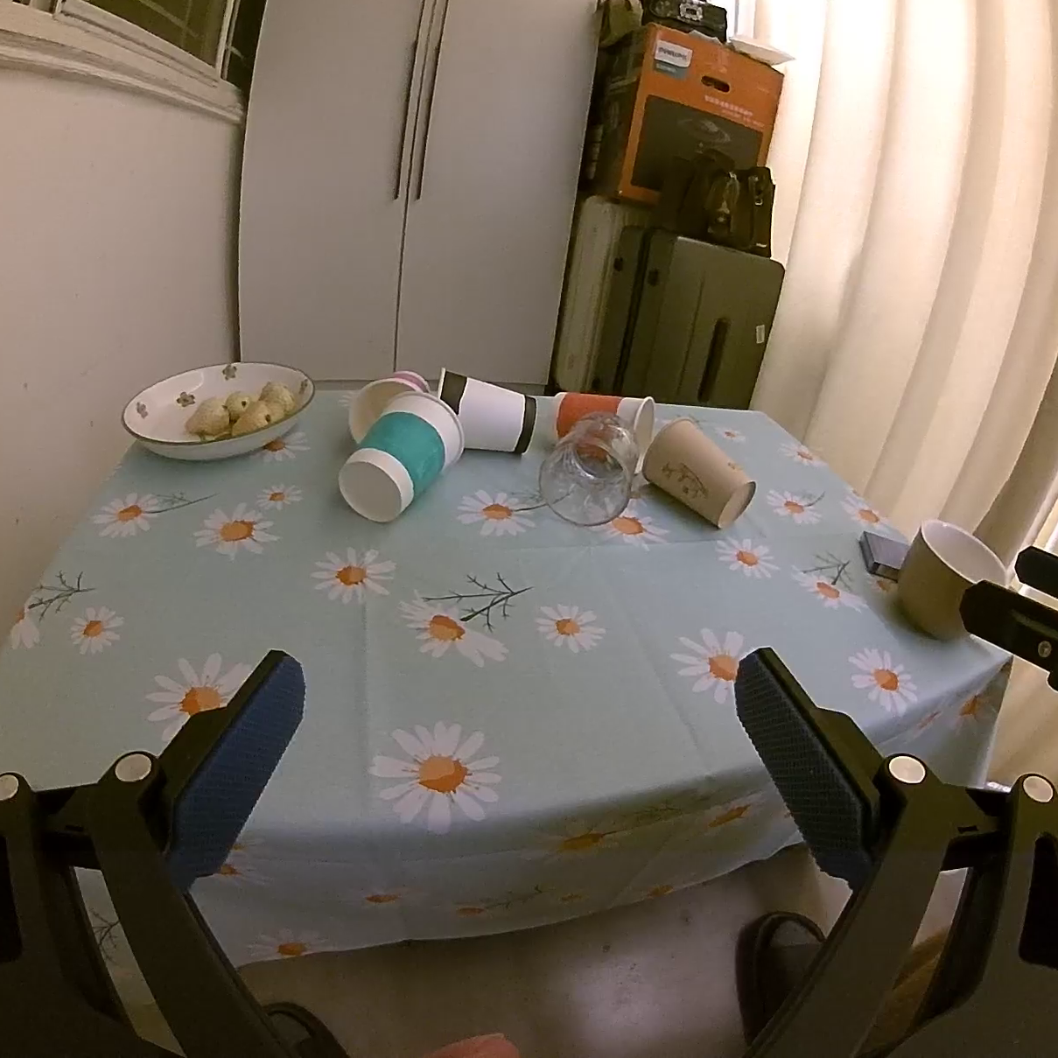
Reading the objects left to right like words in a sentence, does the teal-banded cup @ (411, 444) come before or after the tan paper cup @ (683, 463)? Before
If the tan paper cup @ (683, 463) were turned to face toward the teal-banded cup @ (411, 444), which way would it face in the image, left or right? Left
